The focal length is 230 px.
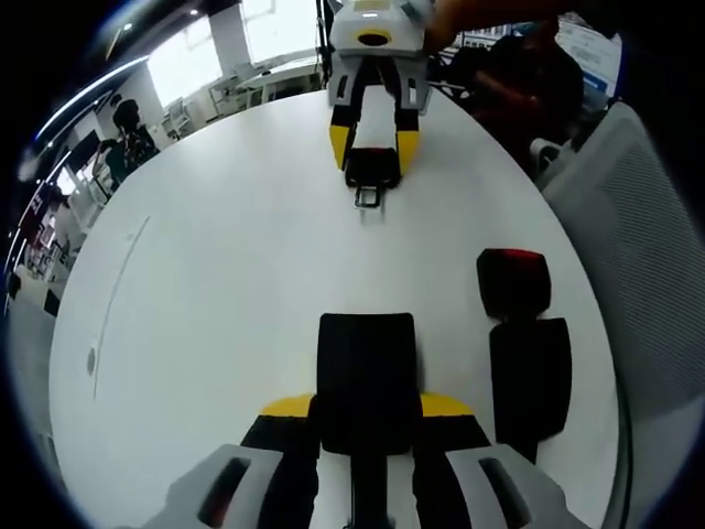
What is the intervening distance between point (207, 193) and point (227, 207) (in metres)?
0.069

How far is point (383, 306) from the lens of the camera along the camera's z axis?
0.495ft

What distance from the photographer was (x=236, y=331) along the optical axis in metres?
0.148

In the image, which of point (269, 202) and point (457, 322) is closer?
point (457, 322)

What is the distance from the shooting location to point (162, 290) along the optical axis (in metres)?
0.172

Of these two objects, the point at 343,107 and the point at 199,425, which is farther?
the point at 343,107

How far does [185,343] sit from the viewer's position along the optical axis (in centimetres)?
14.4

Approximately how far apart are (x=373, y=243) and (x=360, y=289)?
41 mm

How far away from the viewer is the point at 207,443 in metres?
0.106

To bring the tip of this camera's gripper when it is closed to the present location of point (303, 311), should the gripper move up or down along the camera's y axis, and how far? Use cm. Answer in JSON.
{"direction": "up", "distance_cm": 3.7}

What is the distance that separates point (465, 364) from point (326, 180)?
8.24 inches

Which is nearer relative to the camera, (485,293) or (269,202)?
(485,293)

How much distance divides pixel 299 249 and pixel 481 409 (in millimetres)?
174

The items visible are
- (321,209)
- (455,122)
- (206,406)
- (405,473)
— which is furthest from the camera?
(455,122)

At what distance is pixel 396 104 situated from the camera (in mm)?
174

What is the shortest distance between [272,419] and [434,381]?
92 mm

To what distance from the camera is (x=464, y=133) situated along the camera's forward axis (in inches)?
10.85

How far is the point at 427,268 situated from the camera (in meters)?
0.163

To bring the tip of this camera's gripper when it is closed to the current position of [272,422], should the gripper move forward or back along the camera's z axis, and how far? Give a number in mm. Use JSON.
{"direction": "back", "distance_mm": 42}

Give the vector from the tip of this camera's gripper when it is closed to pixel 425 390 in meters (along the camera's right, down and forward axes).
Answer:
(0.033, 0.006, 0.007)

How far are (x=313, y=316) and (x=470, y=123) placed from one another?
39.0cm

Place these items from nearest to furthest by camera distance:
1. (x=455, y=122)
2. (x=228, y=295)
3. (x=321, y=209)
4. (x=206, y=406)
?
(x=206, y=406), (x=228, y=295), (x=321, y=209), (x=455, y=122)

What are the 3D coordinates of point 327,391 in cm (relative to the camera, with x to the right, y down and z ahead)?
(-1.6, 5.0, 9.5)

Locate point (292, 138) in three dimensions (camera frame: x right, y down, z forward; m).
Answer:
(-0.107, -0.215, 0.296)

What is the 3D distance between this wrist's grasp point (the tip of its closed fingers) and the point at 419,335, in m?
0.047

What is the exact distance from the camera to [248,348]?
0.142 meters

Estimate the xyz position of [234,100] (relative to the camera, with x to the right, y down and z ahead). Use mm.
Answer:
(-2073, -2892, 2491)
